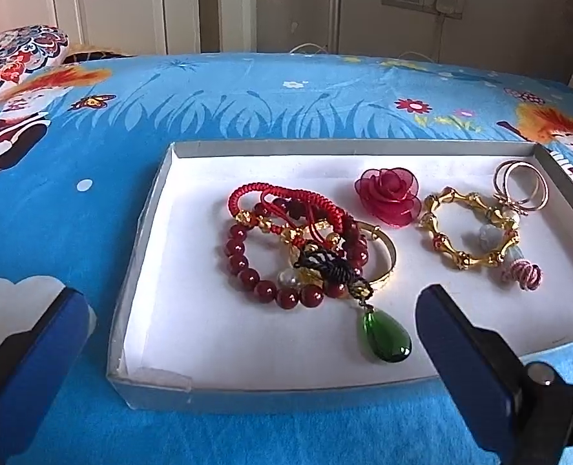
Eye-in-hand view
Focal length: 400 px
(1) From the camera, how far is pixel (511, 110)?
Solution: Looks like 400 millimeters.
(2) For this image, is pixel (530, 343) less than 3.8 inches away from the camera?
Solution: No
